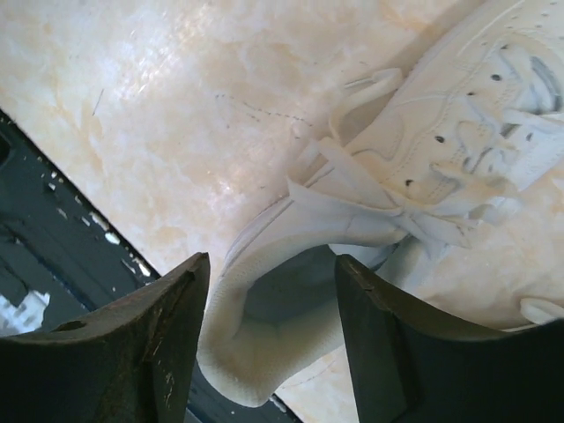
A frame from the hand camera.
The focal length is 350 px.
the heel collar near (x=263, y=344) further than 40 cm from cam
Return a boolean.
false
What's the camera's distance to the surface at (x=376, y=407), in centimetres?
Roughly 9.5 cm from the viewpoint.
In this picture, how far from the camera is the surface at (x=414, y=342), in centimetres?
7.1 cm or so.
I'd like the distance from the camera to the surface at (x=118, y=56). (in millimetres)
The depth is 235 mm.
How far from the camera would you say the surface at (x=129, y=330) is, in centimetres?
It's 7.0 cm away.
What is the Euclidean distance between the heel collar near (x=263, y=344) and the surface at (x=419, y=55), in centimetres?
My estimate is 19.7 cm.
